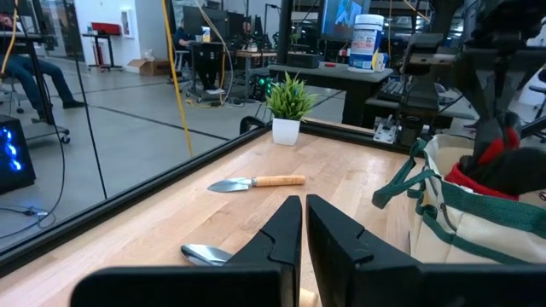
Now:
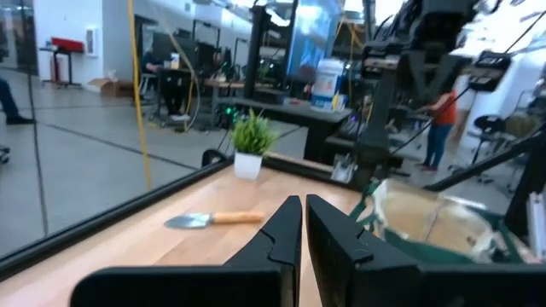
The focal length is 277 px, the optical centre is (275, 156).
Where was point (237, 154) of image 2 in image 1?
[274, 120]
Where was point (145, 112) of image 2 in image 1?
[182, 89]
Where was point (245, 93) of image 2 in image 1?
[278, 59]
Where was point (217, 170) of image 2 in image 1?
[255, 136]
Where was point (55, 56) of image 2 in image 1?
[96, 41]
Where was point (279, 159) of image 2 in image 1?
[317, 124]
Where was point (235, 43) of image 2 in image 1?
[265, 9]
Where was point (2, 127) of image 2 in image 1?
[60, 111]
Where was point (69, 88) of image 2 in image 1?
[112, 70]
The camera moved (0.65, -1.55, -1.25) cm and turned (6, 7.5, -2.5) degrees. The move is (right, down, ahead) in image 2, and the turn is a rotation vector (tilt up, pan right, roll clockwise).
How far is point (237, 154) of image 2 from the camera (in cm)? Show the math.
Match in image 1: (274, 120)
Lens distortion: small
With the camera's turn undone = (274, 120) rotated by (-6, -7.5, 2.5) degrees = (239, 148)
Shift in y = 148 - 154 = -6 px, too small to triangulate
Depth by eye ≈ 68.0 cm
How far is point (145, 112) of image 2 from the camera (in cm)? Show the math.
Match in image 1: (182, 89)
Lens distortion: small
With the camera's turn undone = (182, 89) rotated by (-6, -7.5, 2.5) degrees = (145, 111)
Shift in y = 111 - 112 = -1 px, too small to triangulate
Depth by eye ≈ 497.8 cm
